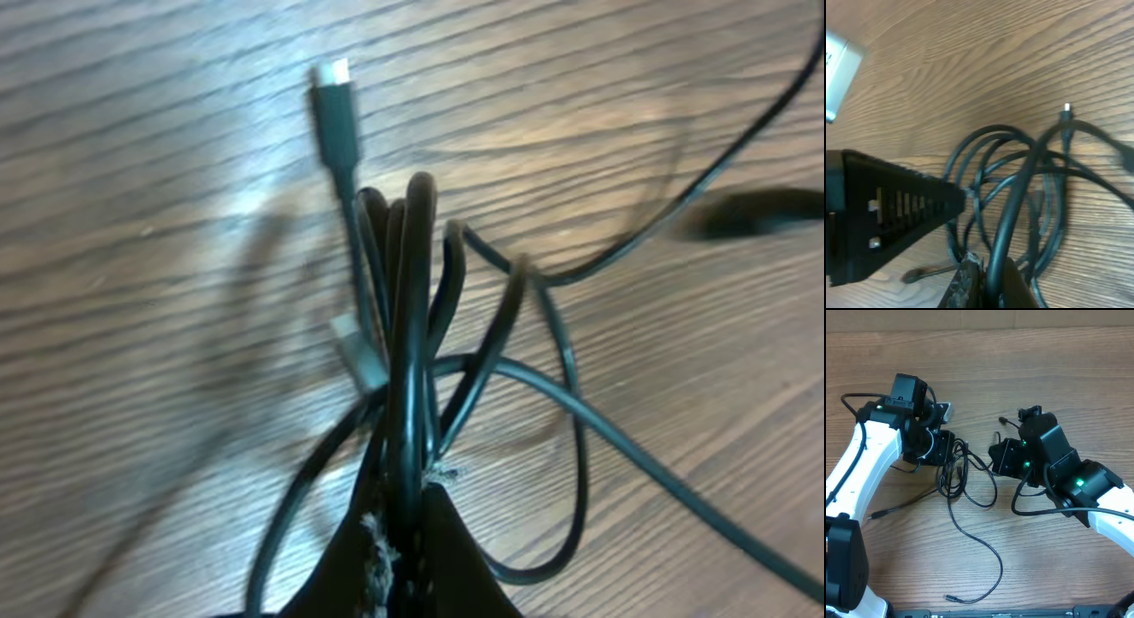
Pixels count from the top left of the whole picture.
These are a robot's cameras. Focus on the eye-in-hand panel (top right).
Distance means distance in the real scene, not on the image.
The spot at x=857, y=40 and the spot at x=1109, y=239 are 21 inches apart.
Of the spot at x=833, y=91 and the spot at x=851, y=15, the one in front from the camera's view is the spot at x=833, y=91.
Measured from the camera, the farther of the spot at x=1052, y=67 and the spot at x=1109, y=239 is the spot at x=1052, y=67.
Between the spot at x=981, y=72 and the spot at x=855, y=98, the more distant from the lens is the spot at x=855, y=98.
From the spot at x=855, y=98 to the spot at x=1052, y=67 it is 15 inches.
